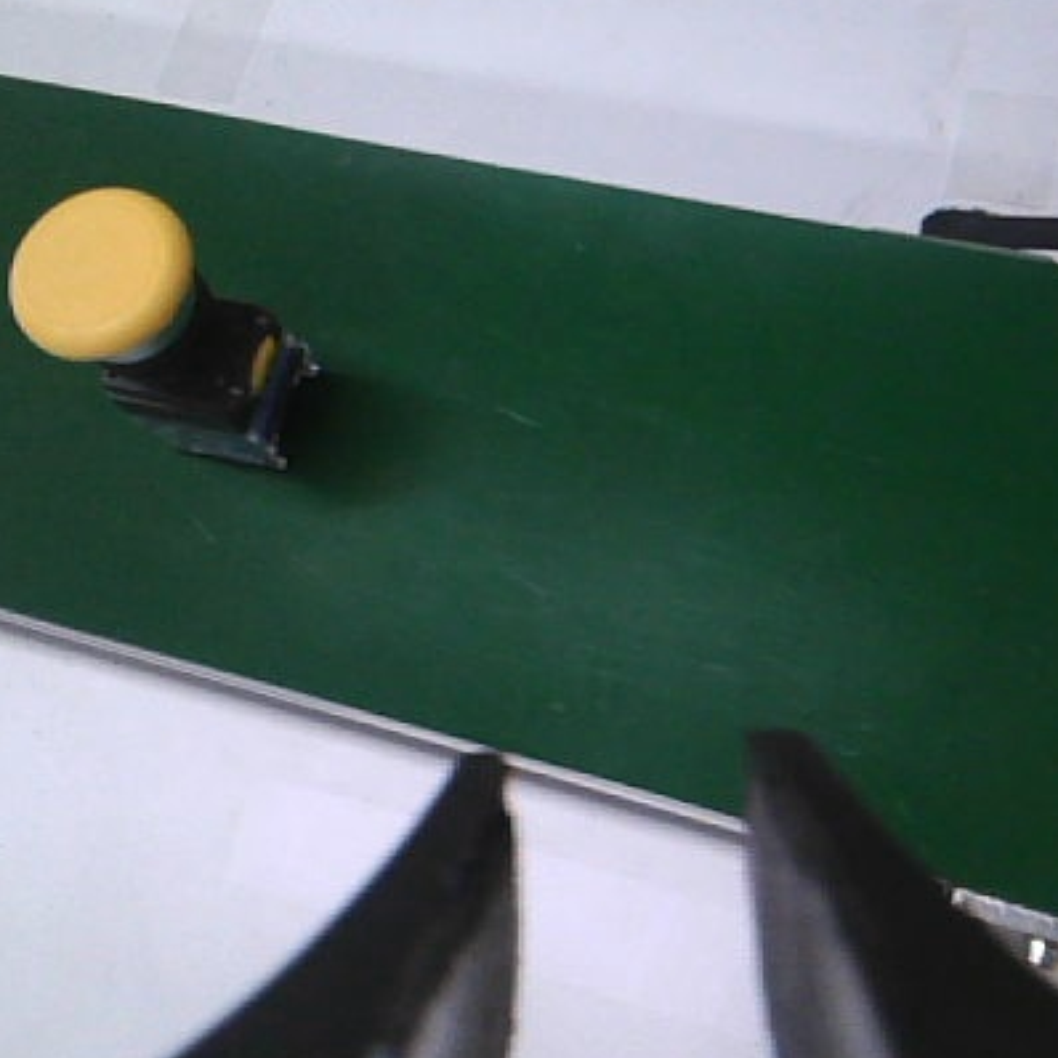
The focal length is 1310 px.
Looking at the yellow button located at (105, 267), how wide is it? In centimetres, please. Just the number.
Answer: 3.6
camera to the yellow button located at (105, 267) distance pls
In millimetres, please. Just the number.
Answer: 265
